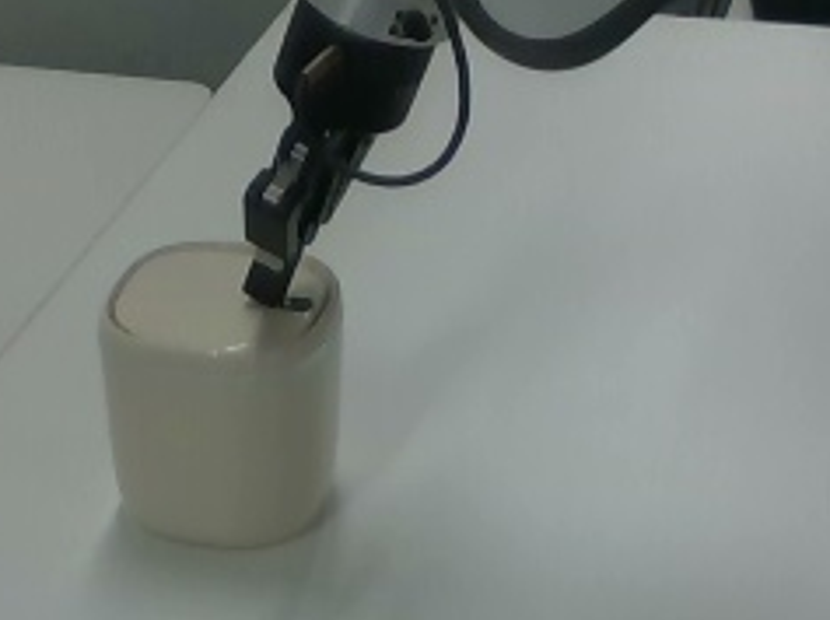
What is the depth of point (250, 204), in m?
1.10
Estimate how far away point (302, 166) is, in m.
1.10
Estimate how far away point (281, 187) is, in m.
1.09
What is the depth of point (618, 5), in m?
0.91
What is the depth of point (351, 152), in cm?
113.4
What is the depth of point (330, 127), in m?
1.08
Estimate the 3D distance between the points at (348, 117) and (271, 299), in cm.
13.6
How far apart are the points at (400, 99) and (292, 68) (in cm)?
5.7
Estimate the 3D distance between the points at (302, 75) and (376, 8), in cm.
5.9
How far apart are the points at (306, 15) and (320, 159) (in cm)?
7.3
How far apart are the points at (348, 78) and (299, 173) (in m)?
0.06
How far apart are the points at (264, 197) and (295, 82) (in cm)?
6.0
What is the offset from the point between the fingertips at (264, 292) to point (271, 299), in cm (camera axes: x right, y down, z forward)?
0.4, 0.5, -0.9
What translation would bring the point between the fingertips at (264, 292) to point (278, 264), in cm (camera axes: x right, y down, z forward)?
0.6, -1.1, -3.0
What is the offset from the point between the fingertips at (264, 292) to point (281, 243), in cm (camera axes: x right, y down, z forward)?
0.6, -1.7, -7.0
